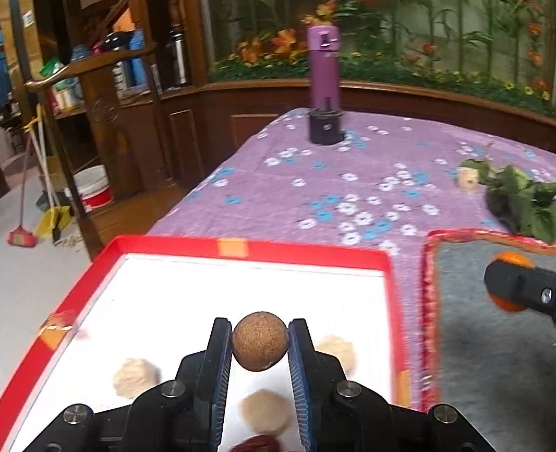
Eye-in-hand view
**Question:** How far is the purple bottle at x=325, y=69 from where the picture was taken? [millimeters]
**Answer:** 583 mm

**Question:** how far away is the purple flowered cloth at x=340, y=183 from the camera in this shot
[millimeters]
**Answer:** 452 mm

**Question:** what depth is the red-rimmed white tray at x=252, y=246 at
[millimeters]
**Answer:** 282 mm

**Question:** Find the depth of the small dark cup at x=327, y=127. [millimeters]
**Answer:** 567 mm

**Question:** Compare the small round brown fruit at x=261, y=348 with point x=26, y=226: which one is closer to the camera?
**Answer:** The small round brown fruit at x=261, y=348

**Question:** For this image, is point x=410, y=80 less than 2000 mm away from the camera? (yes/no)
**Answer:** Yes

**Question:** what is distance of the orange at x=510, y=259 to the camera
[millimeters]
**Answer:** 128 mm

